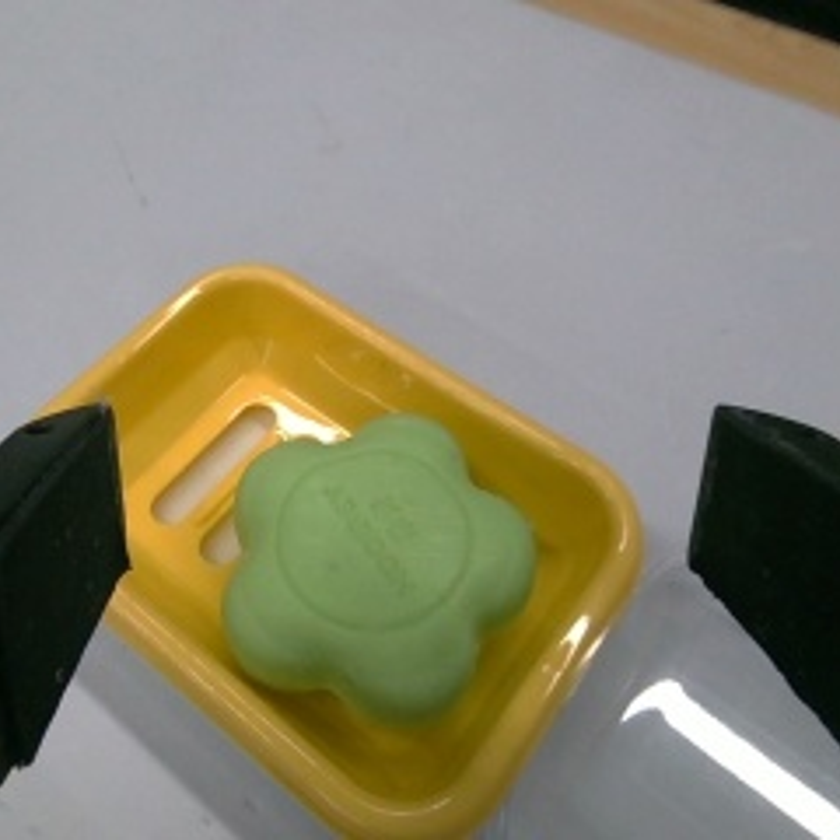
Is the yellow soap dish located at (x=582, y=526) closer to the image's right edge than to its left edge?
yes
Would a gripper starting at the right edge of the image have less or more risk of hitting the yellow soap dish located at (x=582, y=526) than one at the left edge?
more
